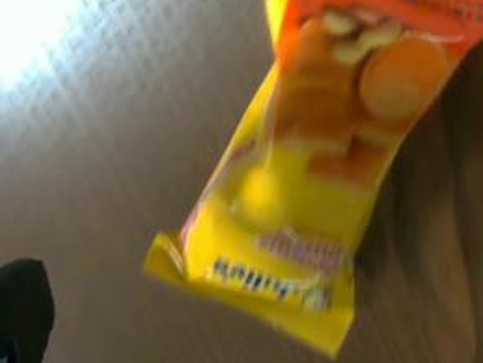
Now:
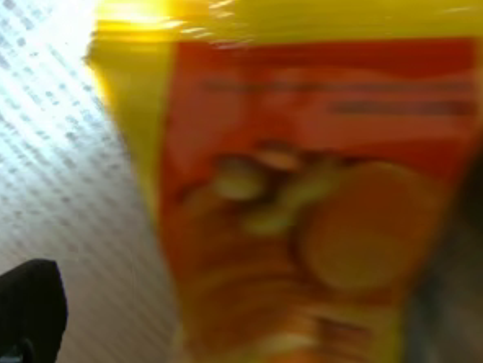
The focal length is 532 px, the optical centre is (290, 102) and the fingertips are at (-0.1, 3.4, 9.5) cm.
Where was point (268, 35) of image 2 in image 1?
out of view
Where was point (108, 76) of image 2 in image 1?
out of view
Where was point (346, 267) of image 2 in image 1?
[384, 99]
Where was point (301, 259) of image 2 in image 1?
[358, 86]
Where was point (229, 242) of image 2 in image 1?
[321, 60]
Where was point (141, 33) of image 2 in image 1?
out of view
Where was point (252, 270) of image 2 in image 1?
[328, 84]
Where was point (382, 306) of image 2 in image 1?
[396, 133]
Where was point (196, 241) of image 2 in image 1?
[302, 53]
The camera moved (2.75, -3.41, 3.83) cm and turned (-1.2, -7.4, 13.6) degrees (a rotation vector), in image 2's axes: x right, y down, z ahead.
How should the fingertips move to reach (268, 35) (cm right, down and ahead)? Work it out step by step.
Same point in image 1: out of view, so can't triangulate
Depth ≈ 7.7 cm
Right of the camera = (x − centre x) × depth / focal length = (268 − 290) × 7.7 / 532 = -0.3 cm
Down from the camera = (y − centre y) × depth / focal length = (35 − 102) × 7.7 / 532 = -1.0 cm
Offset = (right, down, depth) − fingertips = (-0.3, -1.0, 7.7) − (-0.1, 3.4, 9.5) = (-0.2, -4.4, -1.8) cm
Would the fingertips close on that exact spot? no
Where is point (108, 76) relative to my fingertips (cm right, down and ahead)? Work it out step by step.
Same point in image 1: out of view, so can't triangulate
Depth ≈ 8.0 cm
Right of the camera = (x − centre x) × depth / focal length = (108 − 290) × 8.0 / 532 = -2.7 cm
Down from the camera = (y − centre y) × depth / focal length = (76 − 102) × 8.0 / 532 = -0.4 cm
Offset = (right, down, depth) − fingertips = (-2.7, -0.4, 8.0) − (-0.1, 3.4, 9.5) = (-2.6, -3.8, -1.5) cm
Would the fingertips close on that exact spot? no
